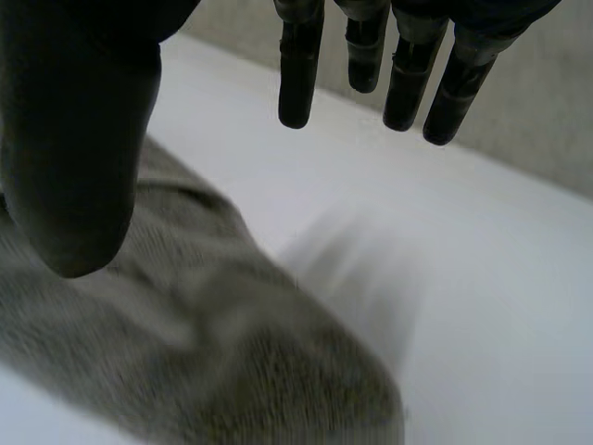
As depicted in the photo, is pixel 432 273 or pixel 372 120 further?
pixel 372 120

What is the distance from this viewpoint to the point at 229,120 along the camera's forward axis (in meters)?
0.495

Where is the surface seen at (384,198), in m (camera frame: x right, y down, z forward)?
(0.109, -0.024, 0.433)

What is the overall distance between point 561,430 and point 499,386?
0.046 meters

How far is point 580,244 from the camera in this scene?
43.9cm

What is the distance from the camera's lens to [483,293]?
0.350 m

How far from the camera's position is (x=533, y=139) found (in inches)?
21.00

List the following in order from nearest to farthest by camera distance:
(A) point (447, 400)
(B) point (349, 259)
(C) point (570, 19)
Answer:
1. (A) point (447, 400)
2. (B) point (349, 259)
3. (C) point (570, 19)

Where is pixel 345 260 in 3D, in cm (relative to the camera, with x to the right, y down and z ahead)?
(5.0, 3.9, 35.3)

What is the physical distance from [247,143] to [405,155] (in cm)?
22.5

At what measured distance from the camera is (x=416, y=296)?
334 mm

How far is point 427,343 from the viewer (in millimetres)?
298

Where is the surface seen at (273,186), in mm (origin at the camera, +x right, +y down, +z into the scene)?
(-22, -37, 412)

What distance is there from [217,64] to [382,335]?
56.6 centimetres

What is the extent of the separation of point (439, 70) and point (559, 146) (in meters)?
0.205

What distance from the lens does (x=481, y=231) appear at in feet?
1.388

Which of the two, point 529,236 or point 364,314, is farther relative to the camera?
point 529,236

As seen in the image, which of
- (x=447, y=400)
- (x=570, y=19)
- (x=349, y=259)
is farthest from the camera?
(x=570, y=19)

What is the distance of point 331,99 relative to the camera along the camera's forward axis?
2.060 feet

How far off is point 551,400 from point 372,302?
0.502ft

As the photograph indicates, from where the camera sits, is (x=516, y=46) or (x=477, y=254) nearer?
(x=477, y=254)

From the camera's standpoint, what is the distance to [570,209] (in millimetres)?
494

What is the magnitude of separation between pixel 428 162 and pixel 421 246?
18.1 centimetres
